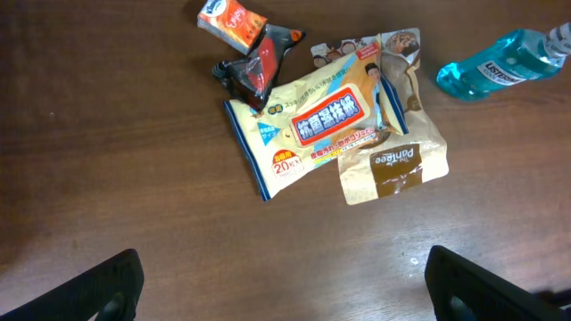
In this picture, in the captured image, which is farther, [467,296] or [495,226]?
[495,226]

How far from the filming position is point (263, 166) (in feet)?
1.20

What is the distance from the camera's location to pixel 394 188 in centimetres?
40.2

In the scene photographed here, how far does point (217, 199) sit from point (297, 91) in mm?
173

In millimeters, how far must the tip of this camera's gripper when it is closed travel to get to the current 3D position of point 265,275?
305

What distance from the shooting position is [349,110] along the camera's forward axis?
34.7 centimetres

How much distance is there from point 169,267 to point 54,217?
14.3cm

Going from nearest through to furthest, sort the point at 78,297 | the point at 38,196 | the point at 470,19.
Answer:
the point at 78,297 → the point at 38,196 → the point at 470,19

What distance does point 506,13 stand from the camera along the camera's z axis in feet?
1.61

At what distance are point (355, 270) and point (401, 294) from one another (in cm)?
8.0

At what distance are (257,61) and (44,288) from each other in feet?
1.18

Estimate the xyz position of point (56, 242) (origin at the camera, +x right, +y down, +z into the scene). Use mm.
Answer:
(-264, 94, 330)

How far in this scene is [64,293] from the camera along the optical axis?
65 mm

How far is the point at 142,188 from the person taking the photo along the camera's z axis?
35.3 cm

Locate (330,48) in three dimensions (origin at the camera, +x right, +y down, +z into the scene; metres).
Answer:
(0.063, -0.160, 0.411)

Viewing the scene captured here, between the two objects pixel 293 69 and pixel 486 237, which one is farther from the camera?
pixel 486 237

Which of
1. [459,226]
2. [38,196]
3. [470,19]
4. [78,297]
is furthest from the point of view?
[470,19]

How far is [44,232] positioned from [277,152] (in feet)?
0.93

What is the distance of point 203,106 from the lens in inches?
14.79

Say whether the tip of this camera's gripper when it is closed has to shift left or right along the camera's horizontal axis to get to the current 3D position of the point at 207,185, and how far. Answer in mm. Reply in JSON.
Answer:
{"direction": "left", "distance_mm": 99}

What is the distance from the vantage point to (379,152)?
0.39 meters

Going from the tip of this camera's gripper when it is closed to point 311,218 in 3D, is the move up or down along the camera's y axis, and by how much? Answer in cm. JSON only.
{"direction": "down", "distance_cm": 4.5}

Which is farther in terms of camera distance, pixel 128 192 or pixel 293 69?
pixel 293 69

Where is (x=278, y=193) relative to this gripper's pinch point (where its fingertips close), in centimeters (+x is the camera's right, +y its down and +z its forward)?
(-0.9, 1.0, 29.2)

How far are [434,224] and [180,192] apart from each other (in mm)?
367

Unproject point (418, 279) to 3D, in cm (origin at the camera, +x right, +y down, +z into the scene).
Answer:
(19.4, 17.4, 42.1)

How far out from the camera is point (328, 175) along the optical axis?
404 millimetres
